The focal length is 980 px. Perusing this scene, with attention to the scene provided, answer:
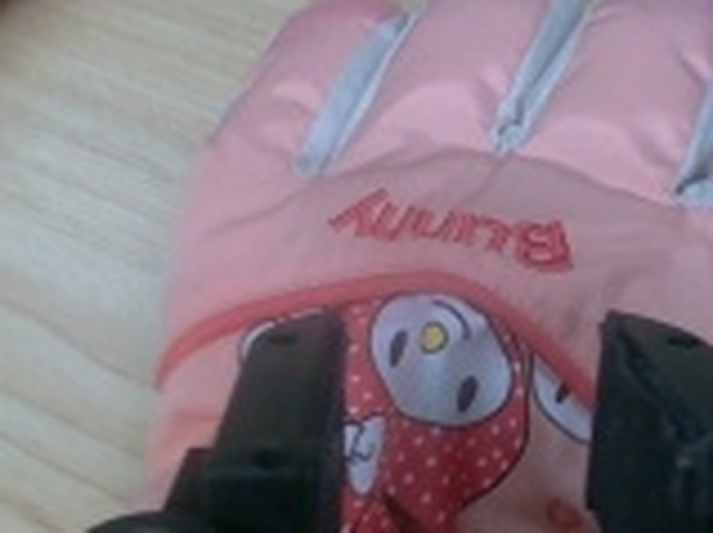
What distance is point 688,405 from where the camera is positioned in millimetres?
79

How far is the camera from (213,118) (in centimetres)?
19.6

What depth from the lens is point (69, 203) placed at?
0.612ft

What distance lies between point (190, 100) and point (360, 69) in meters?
0.048

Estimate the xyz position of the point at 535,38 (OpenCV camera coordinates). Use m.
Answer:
(0.029, -0.036, 0.159)

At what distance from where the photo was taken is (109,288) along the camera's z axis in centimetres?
17.8

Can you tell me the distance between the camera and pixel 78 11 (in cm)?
21.0

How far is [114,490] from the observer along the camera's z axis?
0.524 feet

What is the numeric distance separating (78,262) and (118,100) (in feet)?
0.121

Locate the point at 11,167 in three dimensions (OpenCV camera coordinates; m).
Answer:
(-0.066, -0.019, 0.191)

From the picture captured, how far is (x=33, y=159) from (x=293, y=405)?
12.9 cm

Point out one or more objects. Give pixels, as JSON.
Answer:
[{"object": "glove", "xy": [549, 199]}]

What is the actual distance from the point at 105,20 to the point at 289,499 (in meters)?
0.160

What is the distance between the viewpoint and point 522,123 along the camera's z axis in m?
0.148

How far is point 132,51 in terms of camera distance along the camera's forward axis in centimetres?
20.4
